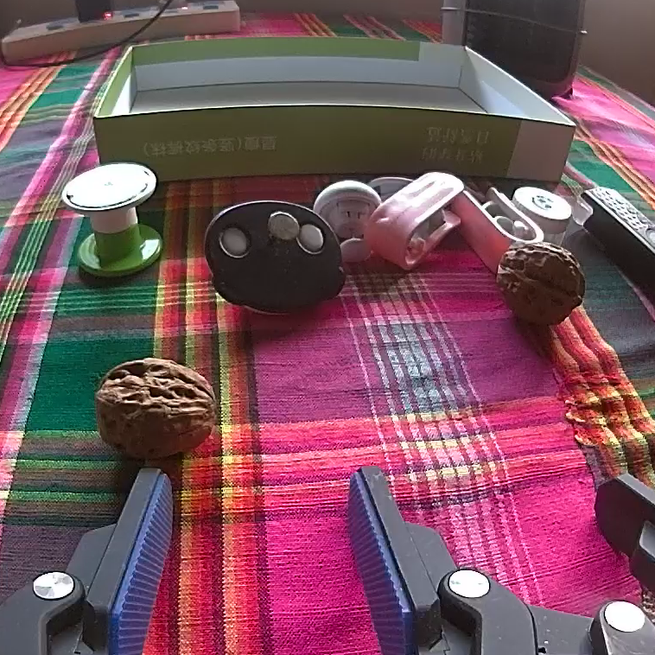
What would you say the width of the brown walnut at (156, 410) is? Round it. Approximately 3 centimeters.
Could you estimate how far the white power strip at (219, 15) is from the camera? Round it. It's roughly 47 centimeters from the lens.
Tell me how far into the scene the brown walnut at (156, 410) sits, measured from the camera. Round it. Its depth is about 12 centimeters.
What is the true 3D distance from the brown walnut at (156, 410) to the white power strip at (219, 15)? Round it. Around 49 centimeters, point to point.
